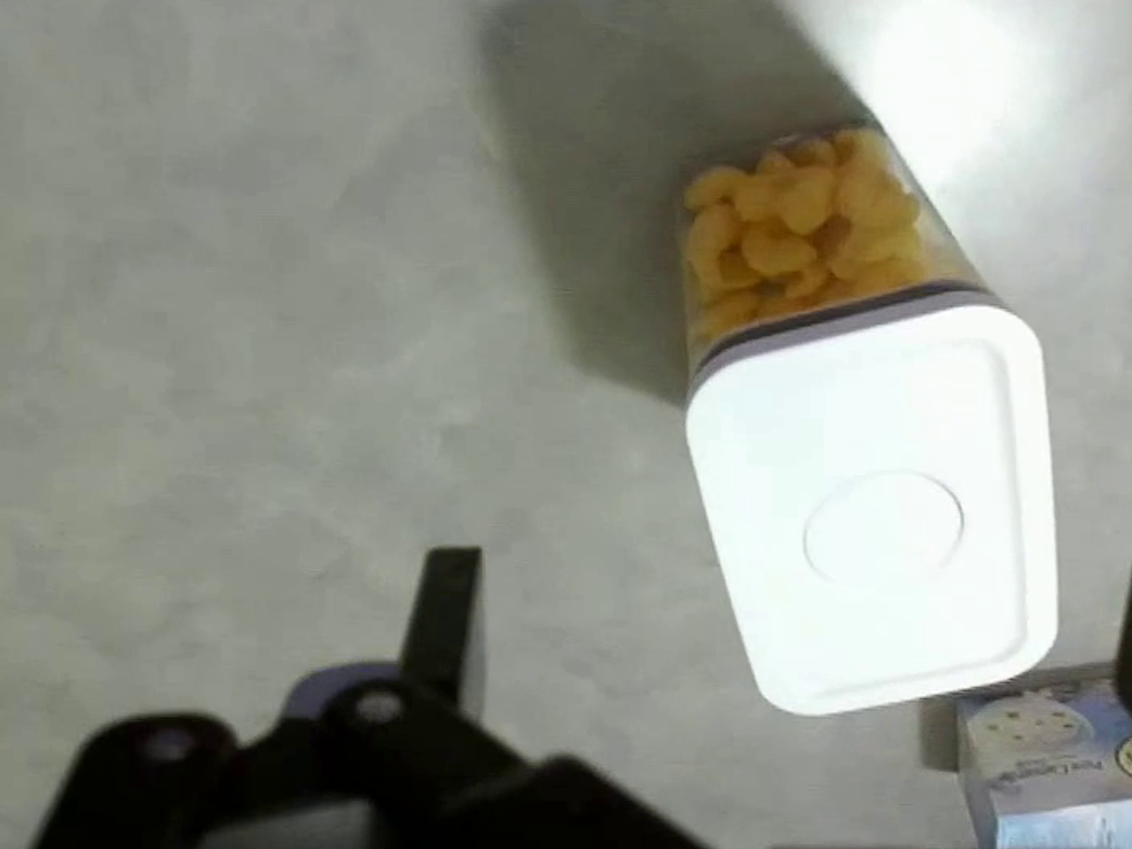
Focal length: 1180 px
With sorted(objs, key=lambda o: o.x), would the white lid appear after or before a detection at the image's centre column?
after
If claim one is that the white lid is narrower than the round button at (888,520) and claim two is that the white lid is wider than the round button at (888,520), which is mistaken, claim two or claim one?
claim one
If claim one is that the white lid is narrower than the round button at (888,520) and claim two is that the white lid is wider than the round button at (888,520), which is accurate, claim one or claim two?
claim two
